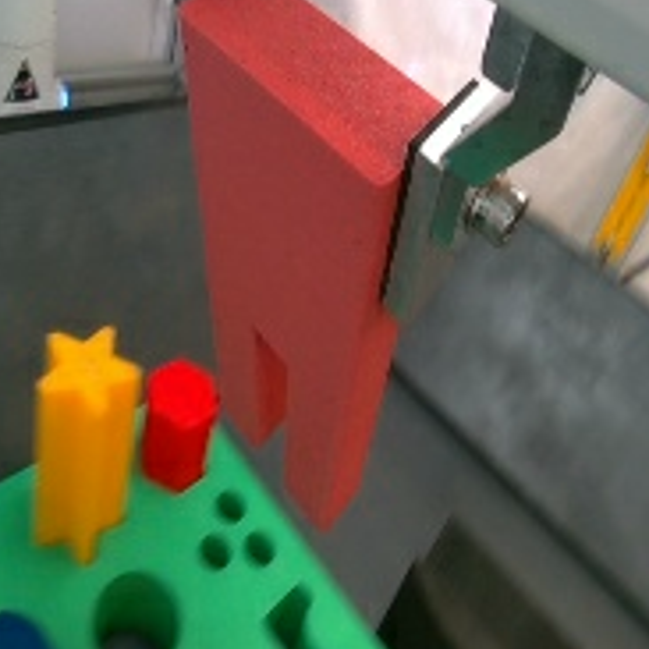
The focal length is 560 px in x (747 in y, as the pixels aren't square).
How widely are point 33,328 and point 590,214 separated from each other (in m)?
0.62

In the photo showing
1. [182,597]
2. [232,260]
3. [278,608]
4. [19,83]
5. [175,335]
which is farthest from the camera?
[19,83]

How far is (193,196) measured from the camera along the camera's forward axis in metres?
0.51

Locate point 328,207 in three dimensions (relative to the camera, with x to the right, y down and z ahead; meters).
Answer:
(0.001, -0.019, 0.120)

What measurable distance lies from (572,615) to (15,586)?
45.7 centimetres

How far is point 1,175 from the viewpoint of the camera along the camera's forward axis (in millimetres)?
380

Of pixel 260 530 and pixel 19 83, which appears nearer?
pixel 260 530

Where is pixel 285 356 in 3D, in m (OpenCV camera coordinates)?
(-0.012, 0.007, 0.170)

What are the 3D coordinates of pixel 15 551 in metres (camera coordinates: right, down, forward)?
(-0.187, 0.103, 0.322)

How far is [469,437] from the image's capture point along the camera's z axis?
60.6cm

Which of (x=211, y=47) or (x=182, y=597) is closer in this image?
(x=211, y=47)

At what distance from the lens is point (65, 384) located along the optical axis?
0.920 feet

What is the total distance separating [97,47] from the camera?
3.180 feet

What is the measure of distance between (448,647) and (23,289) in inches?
14.02

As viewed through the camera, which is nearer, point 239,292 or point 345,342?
point 345,342

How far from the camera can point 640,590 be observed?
0.55 metres

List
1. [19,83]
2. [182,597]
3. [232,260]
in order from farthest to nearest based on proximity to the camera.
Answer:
[19,83] → [182,597] → [232,260]

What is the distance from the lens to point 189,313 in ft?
1.64

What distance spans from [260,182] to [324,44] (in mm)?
28

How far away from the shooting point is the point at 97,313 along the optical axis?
433 mm

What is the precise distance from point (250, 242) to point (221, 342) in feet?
0.19

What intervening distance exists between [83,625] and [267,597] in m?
0.12

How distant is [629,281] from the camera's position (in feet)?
2.30
